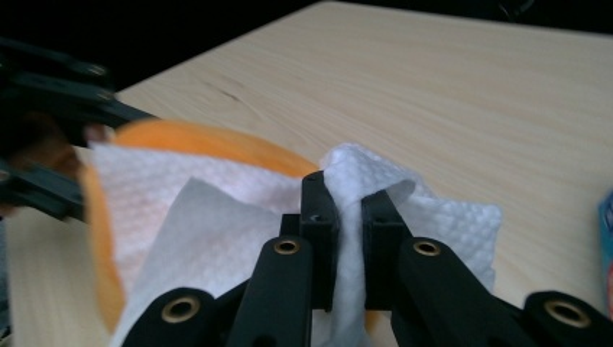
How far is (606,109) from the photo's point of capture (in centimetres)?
26.6

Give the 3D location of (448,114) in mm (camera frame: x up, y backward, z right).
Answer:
(55, -298, 136)

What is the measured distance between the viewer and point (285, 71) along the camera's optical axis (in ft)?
1.41

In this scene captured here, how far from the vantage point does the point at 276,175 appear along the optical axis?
120mm

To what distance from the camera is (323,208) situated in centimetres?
8.1

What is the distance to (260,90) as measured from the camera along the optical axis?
0.40m

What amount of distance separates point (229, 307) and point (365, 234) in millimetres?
37

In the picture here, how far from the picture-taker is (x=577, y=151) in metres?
0.24

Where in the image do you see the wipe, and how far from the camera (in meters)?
(357, 217), 0.085 meters

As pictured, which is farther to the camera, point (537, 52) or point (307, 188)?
point (537, 52)

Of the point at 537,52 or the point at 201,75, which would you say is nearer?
the point at 537,52

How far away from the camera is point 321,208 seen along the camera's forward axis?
0.267 ft

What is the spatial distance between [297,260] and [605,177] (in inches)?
10.20

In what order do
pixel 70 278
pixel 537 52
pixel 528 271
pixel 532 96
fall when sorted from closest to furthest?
pixel 528 271 < pixel 70 278 < pixel 532 96 < pixel 537 52

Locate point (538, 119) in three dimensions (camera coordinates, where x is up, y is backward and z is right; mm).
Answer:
(47, -271, 202)

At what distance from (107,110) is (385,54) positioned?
0.35 m

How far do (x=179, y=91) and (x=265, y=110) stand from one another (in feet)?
0.52

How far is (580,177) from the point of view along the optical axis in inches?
8.66
